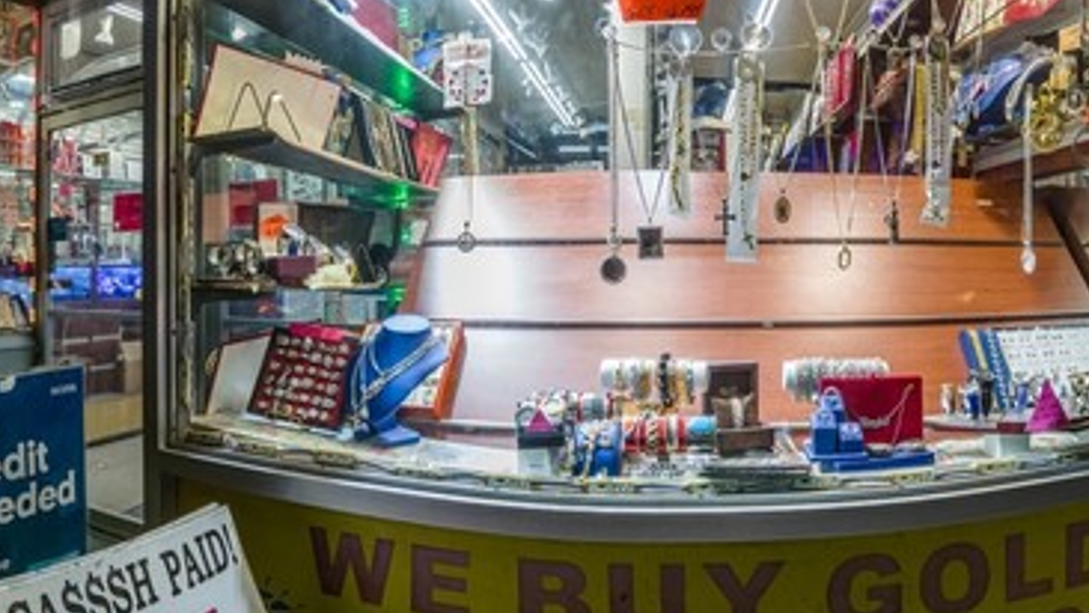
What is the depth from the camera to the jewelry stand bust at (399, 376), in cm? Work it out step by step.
Edges: (417, 314), (372, 443)
Actual size parallel to the image plane ≈ 36.3 cm
Size in the image = √((417 − 372)² + (443 − 314)²) = 137 px
Focal length ≈ 750 px
Distance from the camera = focal length × actual size / size in the image = 750 × 36.3 / 137 = 198.7 cm
